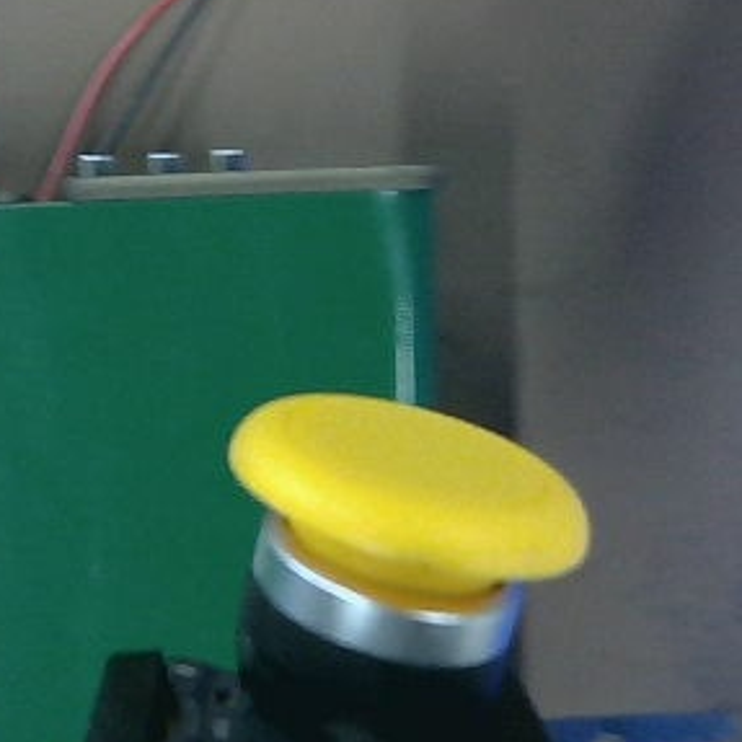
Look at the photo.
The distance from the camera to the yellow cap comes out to 131 mm.
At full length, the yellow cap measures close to 42 mm.
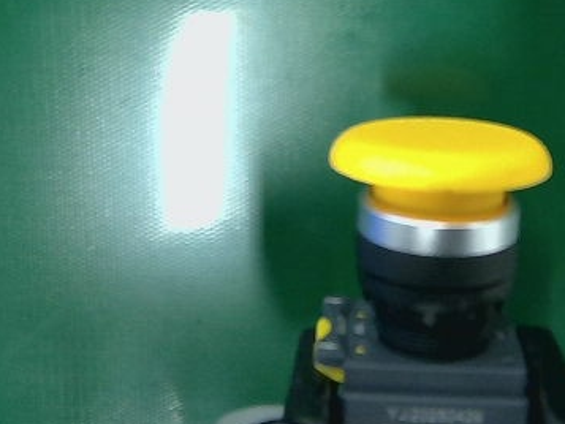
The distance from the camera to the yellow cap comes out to 135 mm.
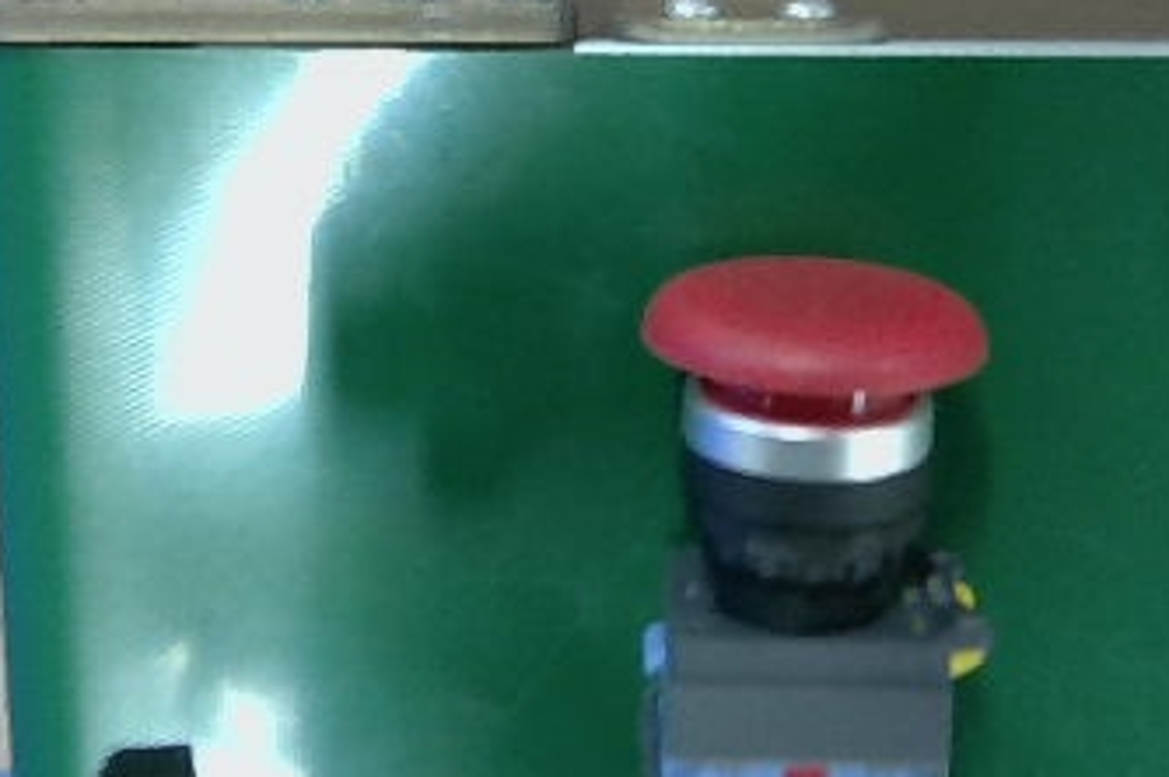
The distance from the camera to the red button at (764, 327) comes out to 198 mm.
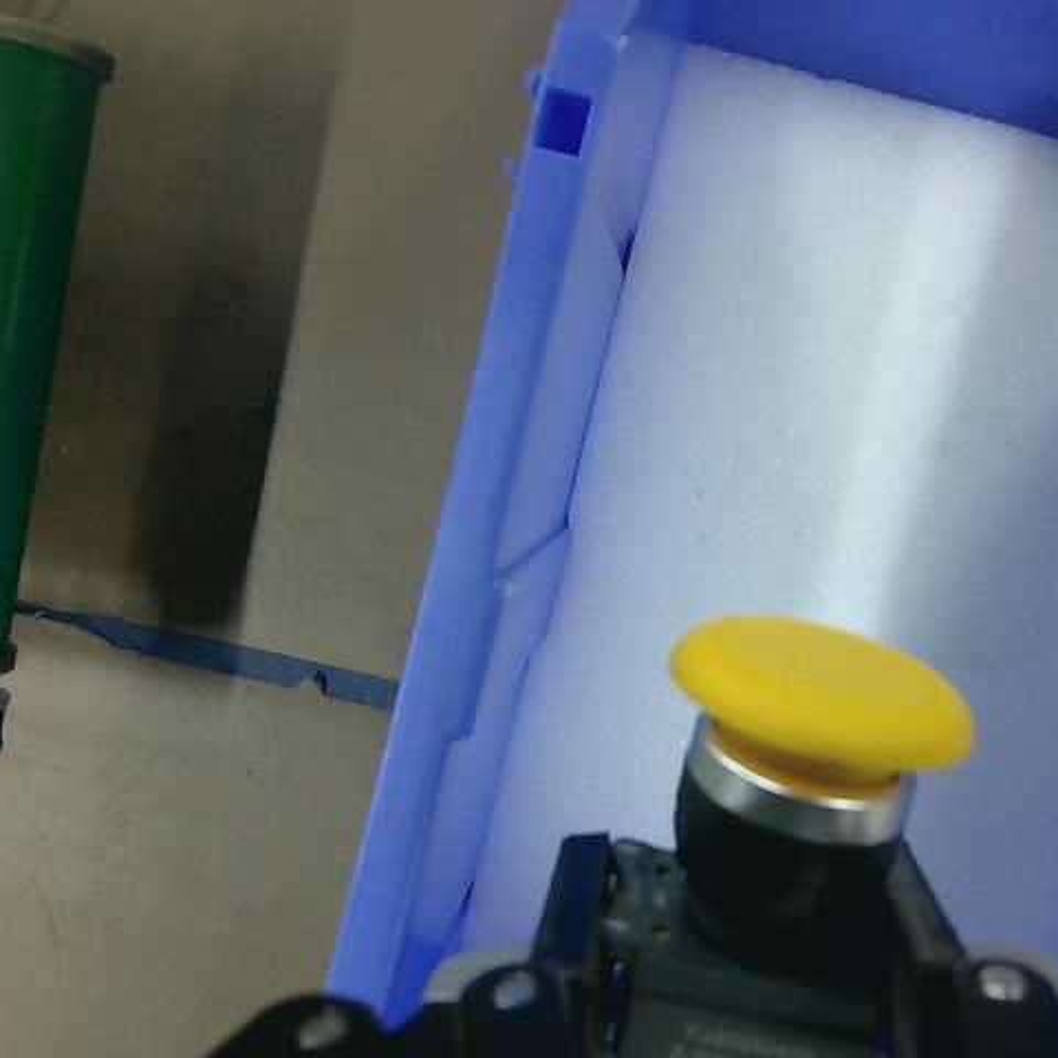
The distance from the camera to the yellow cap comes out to 134 mm.
